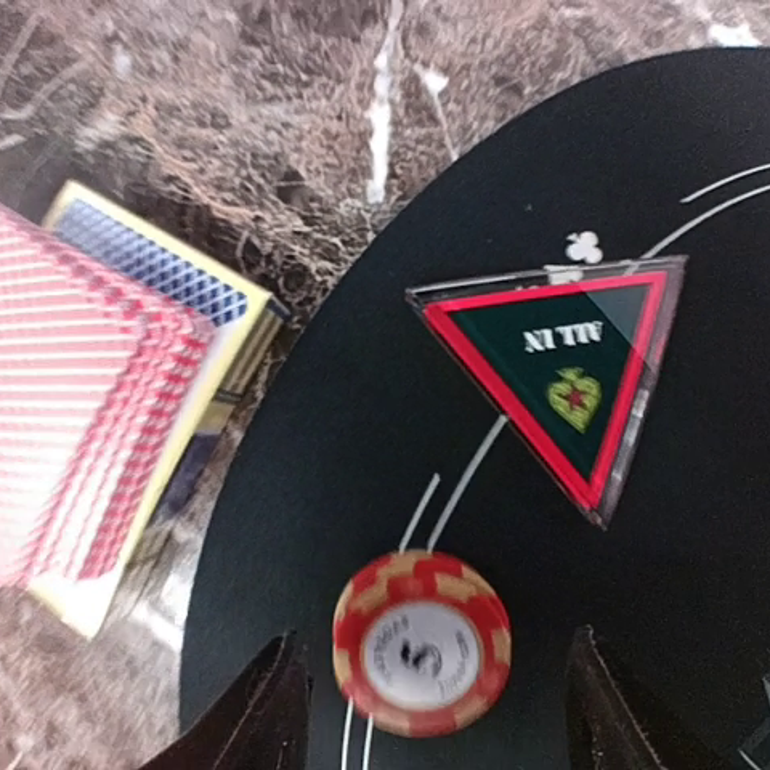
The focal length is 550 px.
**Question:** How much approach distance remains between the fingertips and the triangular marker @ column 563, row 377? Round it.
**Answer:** 2 in

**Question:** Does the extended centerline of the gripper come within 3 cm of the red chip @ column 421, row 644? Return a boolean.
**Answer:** True

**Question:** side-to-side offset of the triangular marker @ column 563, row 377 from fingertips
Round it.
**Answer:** 1 in right

